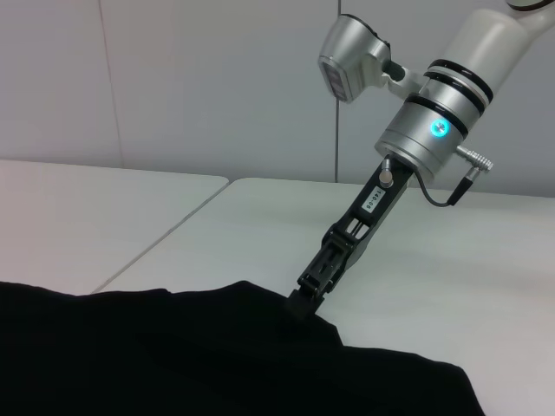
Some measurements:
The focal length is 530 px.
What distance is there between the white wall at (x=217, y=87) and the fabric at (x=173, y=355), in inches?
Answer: 19.5 in
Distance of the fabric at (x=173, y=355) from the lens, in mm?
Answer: 401 mm
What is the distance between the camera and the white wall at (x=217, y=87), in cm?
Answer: 79.7 cm
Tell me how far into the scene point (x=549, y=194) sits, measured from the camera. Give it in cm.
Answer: 73.5 cm
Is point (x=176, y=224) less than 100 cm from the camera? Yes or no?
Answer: Yes
